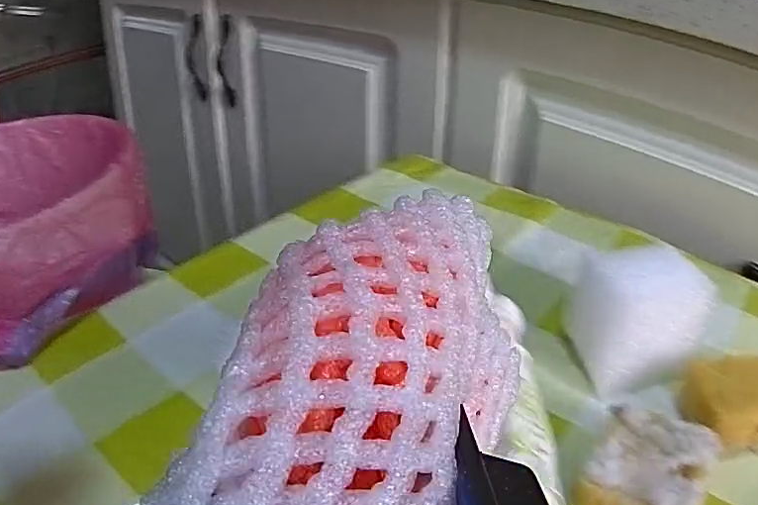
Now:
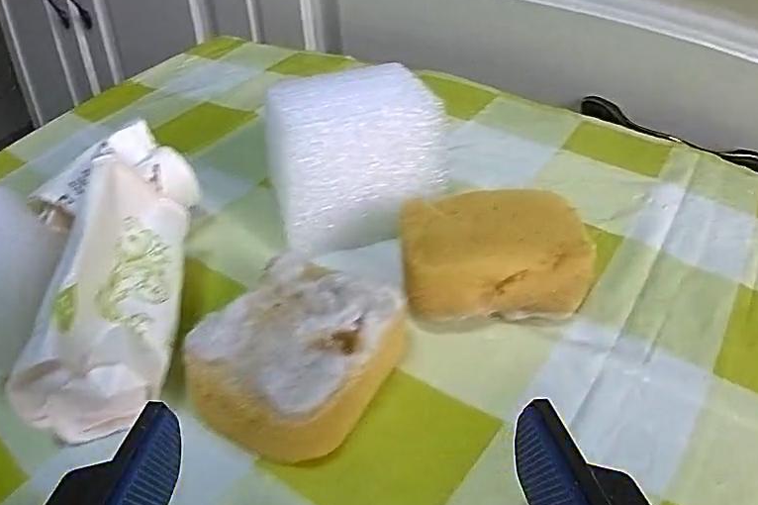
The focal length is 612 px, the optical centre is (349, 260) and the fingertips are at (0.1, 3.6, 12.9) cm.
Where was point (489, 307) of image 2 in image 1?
[748, 442]
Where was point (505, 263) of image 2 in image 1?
out of view
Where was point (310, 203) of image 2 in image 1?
[623, 357]
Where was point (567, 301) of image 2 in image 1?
out of view
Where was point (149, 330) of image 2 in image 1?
[547, 460]
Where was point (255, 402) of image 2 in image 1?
out of view
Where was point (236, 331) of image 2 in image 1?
[621, 463]
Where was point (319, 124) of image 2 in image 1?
[647, 300]
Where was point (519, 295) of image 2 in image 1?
out of view
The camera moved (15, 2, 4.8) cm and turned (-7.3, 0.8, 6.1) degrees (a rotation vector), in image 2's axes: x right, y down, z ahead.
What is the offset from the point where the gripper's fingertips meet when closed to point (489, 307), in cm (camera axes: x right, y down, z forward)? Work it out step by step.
In image 1: (748, 442)
Lens distortion: too large to triangulate
Estimated depth ≈ 20.1 cm
Right of the camera = (x - centre x) × depth / focal length = (489 - 349) × 20.1 / 612 = 4.6 cm
Down from the camera = (y - centre y) × depth / focal length = (307 - 260) × 20.1 / 612 = 1.5 cm
Offset = (right, down, depth) - fingertips = (4.6, 1.5, 20.1) - (0.1, 3.6, 12.9) = (4.5, -2.1, 7.2) cm
Between the fingers? no
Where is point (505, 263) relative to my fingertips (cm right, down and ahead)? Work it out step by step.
In image 1: out of view, so can't triangulate
Estimated depth ≈ 19.6 cm
Right of the camera = (x - centre x) × depth / focal length = (505 - 349) × 19.6 / 612 = 5.0 cm
Down from the camera = (y - centre y) × depth / focal length = (263 - 260) × 19.6 / 612 = 0.1 cm
Offset = (right, down, depth) - fingertips = (5.0, 0.1, 19.6) - (0.1, 3.6, 12.9) = (4.9, -3.5, 6.7) cm
Between the fingers? no
